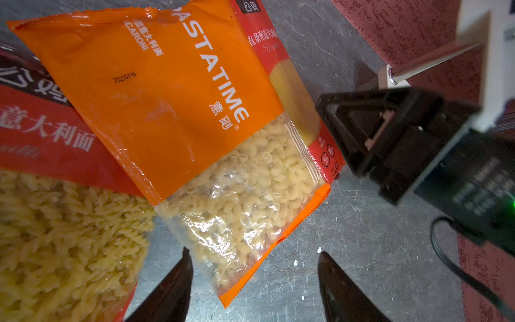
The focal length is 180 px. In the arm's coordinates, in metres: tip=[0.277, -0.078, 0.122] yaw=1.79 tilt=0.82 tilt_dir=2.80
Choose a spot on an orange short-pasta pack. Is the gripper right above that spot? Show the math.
Orange short-pasta pack: at (167, 78)
Where the gripper would land: (206, 236)
Offset right in the image ≈ -0.045 m
Offset up in the image ≈ 0.129 m
Image right, in the arm's axes = (cos(yaw), sin(yaw)) = (cos(1.79), sin(1.79)) = (-0.217, 0.976)
Image up, in the arm's axes = (-sin(yaw), cos(yaw)) = (-0.976, -0.217)
Move = offset right * image right + offset up * image up = -0.045 * (-0.217, 0.976) + 0.129 * (-0.976, -0.217) = (-0.116, -0.072) m
New position = tip + move = (0.277, -0.078) + (-0.116, -0.072) = (0.161, -0.150) m
Distance to move = sqrt((-0.116)^2 + (-0.072)^2) = 0.137 m
Lined up (within 0.02 m)? 0.137 >= 0.02, so no
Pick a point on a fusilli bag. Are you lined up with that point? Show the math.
Fusilli bag: at (76, 211)
Where the gripper would land: (206, 236)
Offset right in the image ≈ -0.092 m
Offset up in the image ≈ 0.025 m
Image right, in the arm's axes = (cos(yaw), sin(yaw)) = (cos(1.79), sin(1.79)) = (-0.217, 0.976)
Image up, in the arm's axes = (-sin(yaw), cos(yaw)) = (-0.976, -0.217)
Move = offset right * image right + offset up * image up = -0.092 * (-0.217, 0.976) + 0.025 * (-0.976, -0.217) = (-0.004, -0.095) m
New position = tip + move = (0.277, -0.078) + (-0.004, -0.095) = (0.273, -0.173) m
Distance to move = sqrt((-0.004)^2 + (-0.095)^2) = 0.095 m
Lined up (within 0.02 m)? 0.095 >= 0.02, so no
